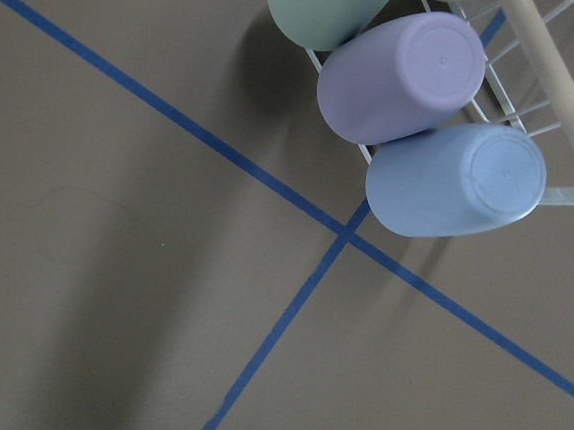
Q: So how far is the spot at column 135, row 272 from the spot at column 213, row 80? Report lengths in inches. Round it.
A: 7 in
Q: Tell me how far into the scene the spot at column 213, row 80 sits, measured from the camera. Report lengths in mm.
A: 388 mm
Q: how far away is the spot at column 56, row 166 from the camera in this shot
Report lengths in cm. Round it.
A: 38 cm
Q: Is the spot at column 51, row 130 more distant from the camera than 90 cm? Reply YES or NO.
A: NO
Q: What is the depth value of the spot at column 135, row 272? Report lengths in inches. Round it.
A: 15 in
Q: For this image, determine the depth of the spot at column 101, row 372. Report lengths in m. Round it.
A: 0.40 m
